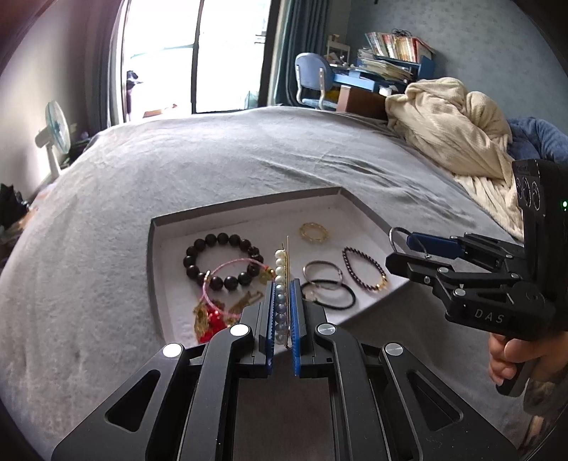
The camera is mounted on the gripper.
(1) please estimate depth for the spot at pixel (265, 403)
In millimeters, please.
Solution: 133
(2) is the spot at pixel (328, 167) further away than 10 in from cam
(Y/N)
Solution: Y.
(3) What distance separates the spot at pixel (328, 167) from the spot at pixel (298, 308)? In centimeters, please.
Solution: 44.7
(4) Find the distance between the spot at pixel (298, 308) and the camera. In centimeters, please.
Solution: 9.3
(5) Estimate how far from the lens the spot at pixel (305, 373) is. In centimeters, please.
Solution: 6.6
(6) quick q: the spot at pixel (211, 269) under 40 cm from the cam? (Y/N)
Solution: Y.
